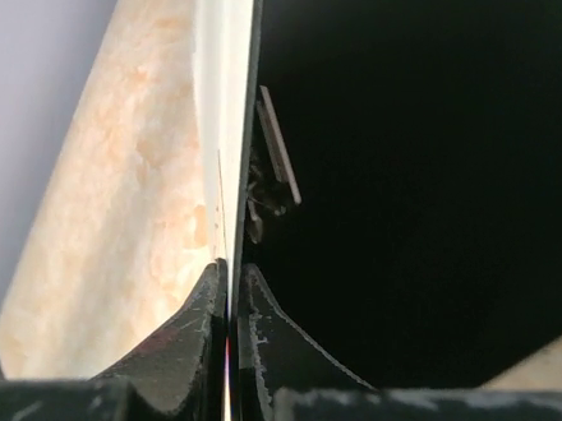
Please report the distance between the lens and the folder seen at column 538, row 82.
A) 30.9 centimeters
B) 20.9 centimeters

B) 20.9 centimeters

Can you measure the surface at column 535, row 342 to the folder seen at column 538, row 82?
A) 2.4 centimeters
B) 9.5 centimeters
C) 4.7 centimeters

B) 9.5 centimeters

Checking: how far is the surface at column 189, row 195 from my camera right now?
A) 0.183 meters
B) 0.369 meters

B) 0.369 meters

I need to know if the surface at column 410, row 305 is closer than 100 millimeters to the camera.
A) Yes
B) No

B) No

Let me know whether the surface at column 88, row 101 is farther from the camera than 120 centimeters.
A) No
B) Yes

A) No

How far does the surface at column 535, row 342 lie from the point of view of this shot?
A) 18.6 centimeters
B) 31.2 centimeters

A) 18.6 centimeters

